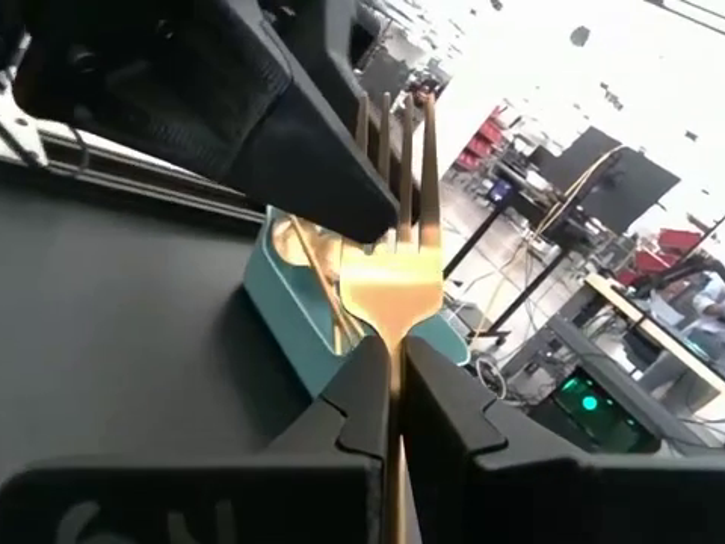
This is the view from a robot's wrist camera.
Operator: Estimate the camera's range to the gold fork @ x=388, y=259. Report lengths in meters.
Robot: 0.11 metres
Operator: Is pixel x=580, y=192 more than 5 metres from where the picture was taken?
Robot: nope
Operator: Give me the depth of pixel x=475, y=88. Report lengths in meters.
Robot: 4.25 metres
